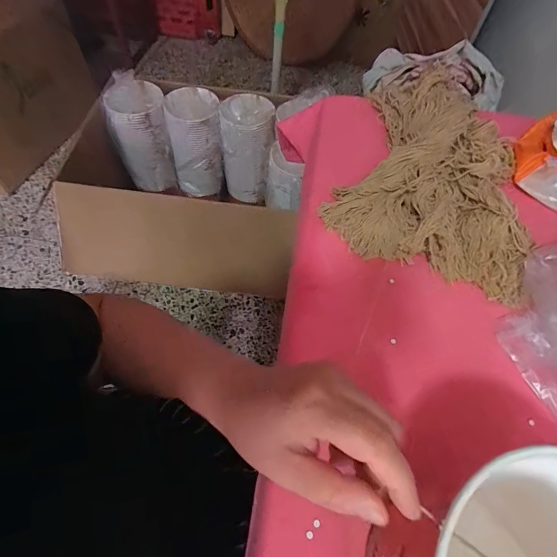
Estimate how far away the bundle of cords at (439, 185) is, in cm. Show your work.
Opposite edges: (319, 208), (521, 276)
True size ~ 28.0 cm
Apparent size = sqrt((521 - 319)**2 + (276 - 208)**2) = 213 px
Focal length ~ 350 px
Distance = focal length * true size / apparent size = 350 * 28.0 / 213 = 46.0 cm
